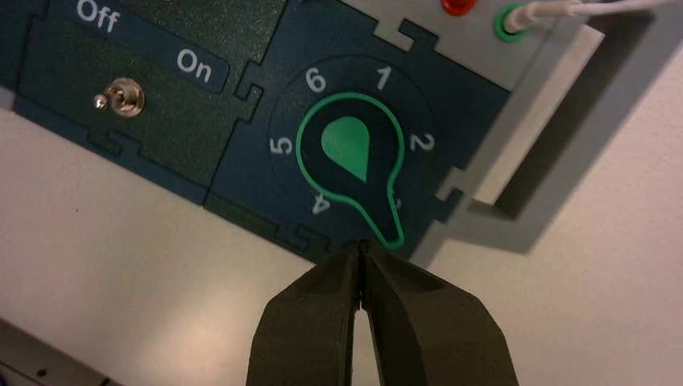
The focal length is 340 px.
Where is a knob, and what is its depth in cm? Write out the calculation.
Location: (350, 148)
Edges: (299, 169), (400, 170)
Span in the image = √((400 - 299)² + (170 - 169)²) = 101 px
Physical span ≈ 3.9 cm
Distance from the camera = focal length × physical span / span in the image = 340 × 3.9 / 101 = 13.1 cm
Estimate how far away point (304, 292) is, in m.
0.089
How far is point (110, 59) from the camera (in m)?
0.150
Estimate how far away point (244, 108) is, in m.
0.150
